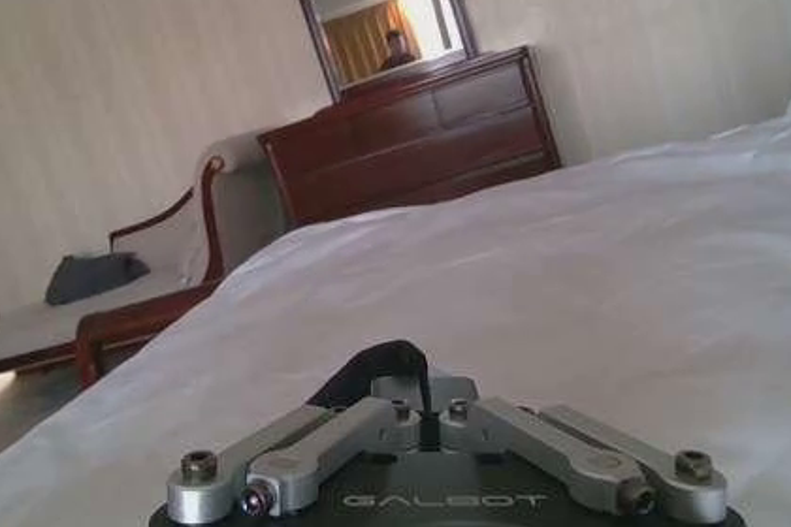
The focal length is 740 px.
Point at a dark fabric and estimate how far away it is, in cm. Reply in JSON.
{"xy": [80, 279], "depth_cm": 354.7}
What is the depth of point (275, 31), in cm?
341.2
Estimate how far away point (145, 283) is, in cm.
338.8
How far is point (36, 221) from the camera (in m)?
3.93
